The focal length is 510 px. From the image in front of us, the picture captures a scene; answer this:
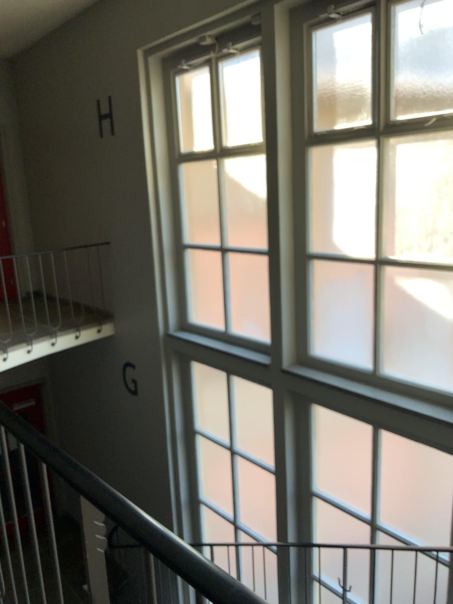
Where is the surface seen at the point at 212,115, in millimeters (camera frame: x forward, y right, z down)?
(4520, -134, -1642)

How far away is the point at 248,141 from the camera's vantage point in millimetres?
4352

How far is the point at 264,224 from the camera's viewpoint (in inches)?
165

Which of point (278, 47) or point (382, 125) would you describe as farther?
point (278, 47)

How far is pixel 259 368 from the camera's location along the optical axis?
14.6 ft

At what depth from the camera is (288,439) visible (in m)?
4.38

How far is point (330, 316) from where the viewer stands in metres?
4.14

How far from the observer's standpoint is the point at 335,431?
4.44 meters

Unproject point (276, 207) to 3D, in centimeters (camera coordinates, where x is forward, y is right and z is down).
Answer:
(393, 38, -72)

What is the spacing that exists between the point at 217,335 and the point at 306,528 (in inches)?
74.2

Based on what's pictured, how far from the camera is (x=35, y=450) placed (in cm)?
123

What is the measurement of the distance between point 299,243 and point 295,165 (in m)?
0.59

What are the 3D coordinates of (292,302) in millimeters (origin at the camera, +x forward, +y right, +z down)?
(4066, 521, 14)

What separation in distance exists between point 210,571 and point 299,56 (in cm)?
364

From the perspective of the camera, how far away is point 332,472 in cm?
441

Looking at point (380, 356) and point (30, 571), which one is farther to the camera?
point (380, 356)

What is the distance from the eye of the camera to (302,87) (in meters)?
3.70

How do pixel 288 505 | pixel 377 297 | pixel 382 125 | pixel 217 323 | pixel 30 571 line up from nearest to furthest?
pixel 30 571 < pixel 382 125 < pixel 377 297 < pixel 288 505 < pixel 217 323

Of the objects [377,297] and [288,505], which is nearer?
[377,297]

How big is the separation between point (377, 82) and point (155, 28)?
2263 mm

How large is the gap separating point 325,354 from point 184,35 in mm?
2937

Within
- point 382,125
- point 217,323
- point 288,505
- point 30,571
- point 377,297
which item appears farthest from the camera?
point 217,323

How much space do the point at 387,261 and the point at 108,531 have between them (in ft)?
9.32
